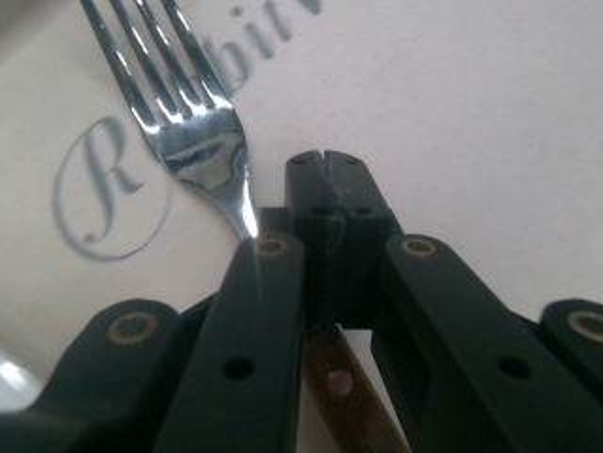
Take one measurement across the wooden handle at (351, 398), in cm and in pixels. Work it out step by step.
Physical size: about 1.3 cm
Opposite edges: (322, 416), (371, 387)
Size in pixels = sqrt((371 - 322)^2 + (416 - 387)^2) = 57 px
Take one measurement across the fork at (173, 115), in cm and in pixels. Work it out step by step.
Physical size: about 2.4 cm
Opposite edges: (141, 131), (222, 91)
Size in pixels = sqrt((222 - 141)^2 + (131 - 91)^2) = 90 px
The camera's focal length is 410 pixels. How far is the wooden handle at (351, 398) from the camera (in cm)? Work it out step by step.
Depth = focal length * physical size / size in pixels = 410 * 1.3 / 57 = 9.4 cm
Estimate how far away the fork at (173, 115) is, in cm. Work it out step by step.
Depth = focal length * physical size / size in pixels = 410 * 2.4 / 90 = 10.9 cm
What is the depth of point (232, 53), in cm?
11.4
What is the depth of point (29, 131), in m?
0.104
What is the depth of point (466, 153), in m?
0.117
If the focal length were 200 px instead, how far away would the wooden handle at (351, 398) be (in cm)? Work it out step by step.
Depth = focal length * physical size / size in pixels = 200 * 1.3 / 57 = 4.6 cm
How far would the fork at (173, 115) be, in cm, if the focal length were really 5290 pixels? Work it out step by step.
Depth = focal length * physical size / size in pixels = 5290 * 2.4 / 90 = 141.1 cm
